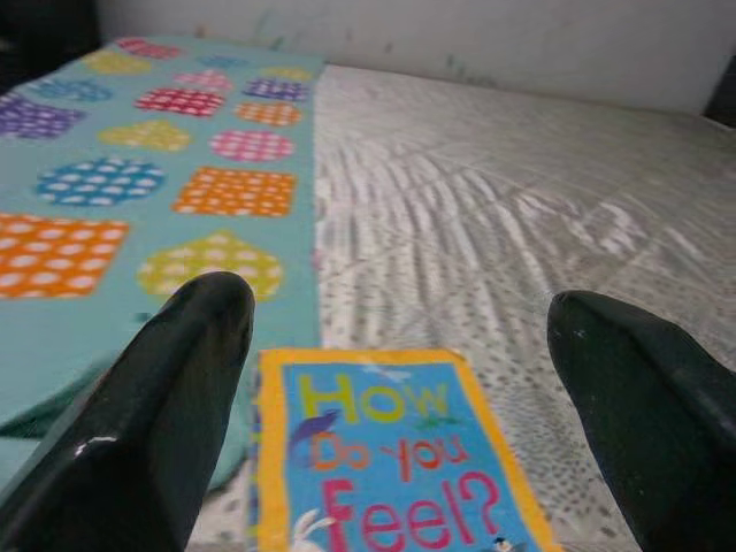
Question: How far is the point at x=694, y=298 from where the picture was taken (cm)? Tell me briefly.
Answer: I'd say 51.4 centimetres.

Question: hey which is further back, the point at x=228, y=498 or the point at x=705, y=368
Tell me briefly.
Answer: That's the point at x=228, y=498.

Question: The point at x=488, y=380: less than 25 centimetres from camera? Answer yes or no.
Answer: no

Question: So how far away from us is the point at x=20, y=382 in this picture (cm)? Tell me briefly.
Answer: About 28.9 centimetres from the camera.

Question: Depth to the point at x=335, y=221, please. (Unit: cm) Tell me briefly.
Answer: The camera is 54.5 centimetres from the point at x=335, y=221.

